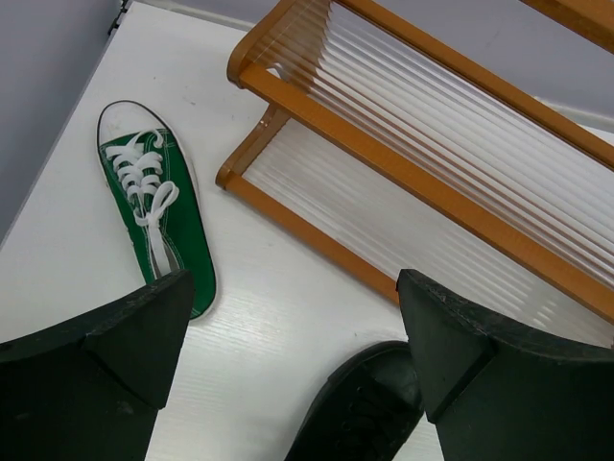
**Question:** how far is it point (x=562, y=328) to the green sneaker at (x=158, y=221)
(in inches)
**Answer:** About 17.9in

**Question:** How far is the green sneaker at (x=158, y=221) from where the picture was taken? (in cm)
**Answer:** About 34.1cm

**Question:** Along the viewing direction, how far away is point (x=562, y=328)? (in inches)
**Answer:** About 16.8in

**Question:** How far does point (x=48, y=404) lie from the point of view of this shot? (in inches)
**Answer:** About 2.7in

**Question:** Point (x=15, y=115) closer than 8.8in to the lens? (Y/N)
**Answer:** N

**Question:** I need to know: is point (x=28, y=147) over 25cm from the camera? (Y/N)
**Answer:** Y

